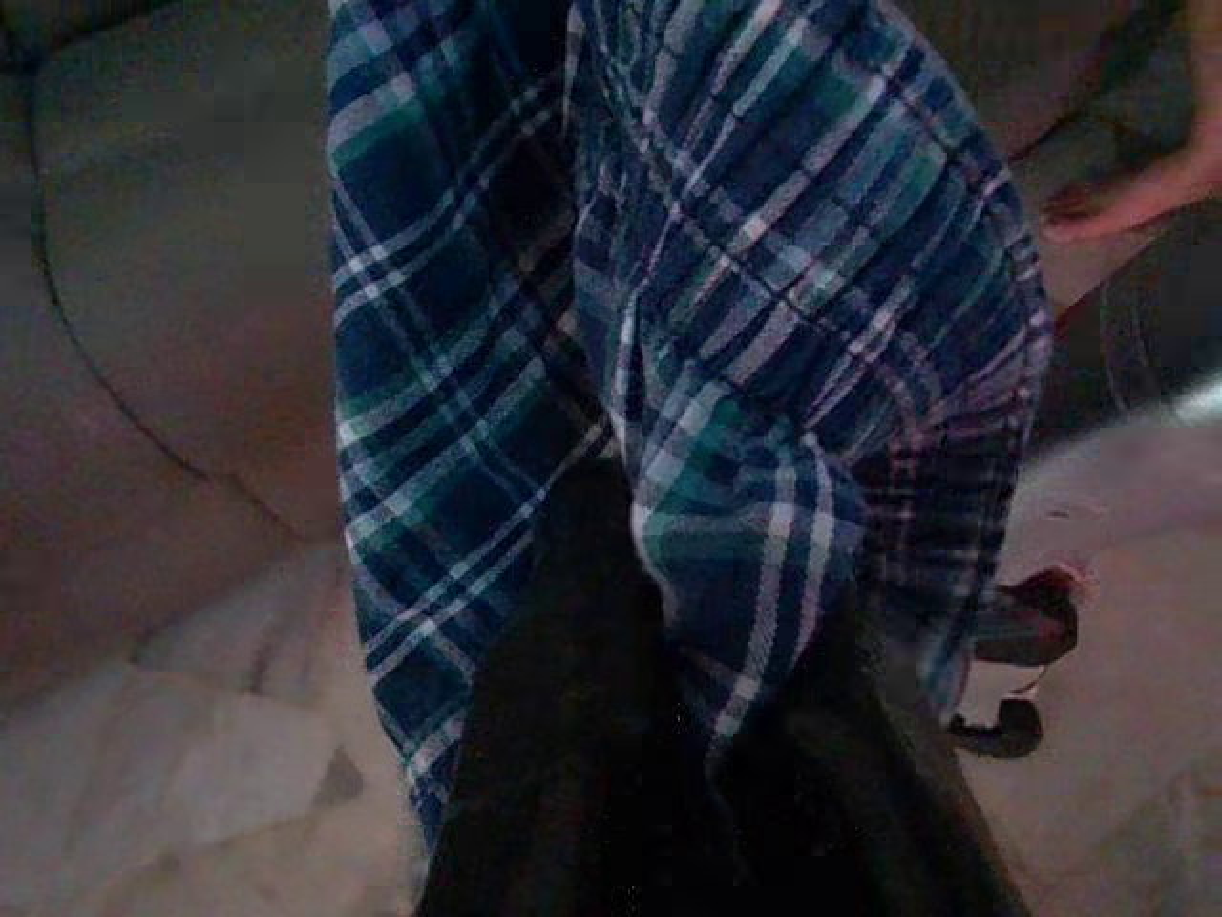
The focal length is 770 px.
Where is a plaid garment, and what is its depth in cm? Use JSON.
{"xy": [715, 237], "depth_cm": 6.8}
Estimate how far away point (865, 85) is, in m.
0.066
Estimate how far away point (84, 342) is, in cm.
50.4
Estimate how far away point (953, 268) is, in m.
0.073
